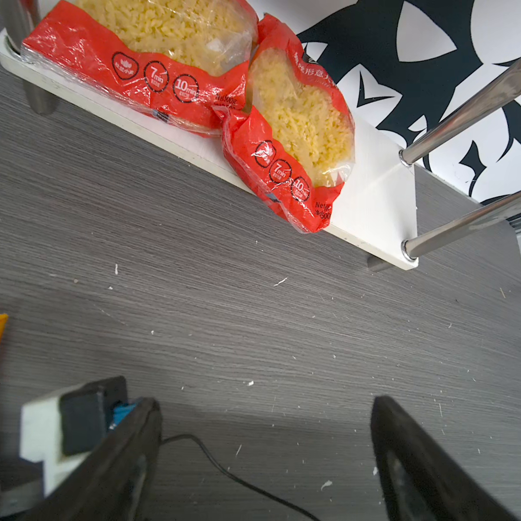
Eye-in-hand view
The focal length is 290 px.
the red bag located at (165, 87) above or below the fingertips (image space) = above
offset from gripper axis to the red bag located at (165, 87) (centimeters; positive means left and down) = (8.2, -9.2)
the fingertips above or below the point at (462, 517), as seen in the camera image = above
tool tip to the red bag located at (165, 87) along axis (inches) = 8.7
